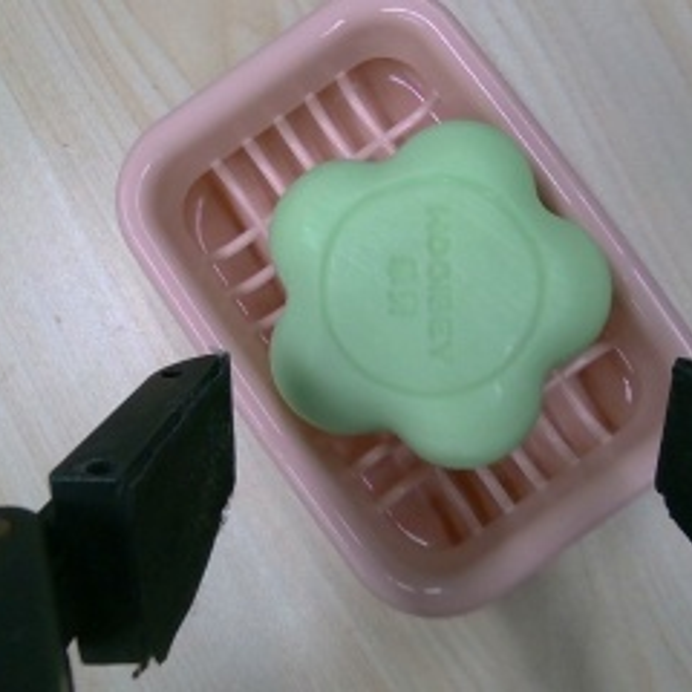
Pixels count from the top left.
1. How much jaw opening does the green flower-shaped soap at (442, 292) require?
5.9 cm
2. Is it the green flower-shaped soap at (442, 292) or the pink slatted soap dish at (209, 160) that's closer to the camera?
The green flower-shaped soap
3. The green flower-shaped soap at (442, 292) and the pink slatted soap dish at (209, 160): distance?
6.5 cm
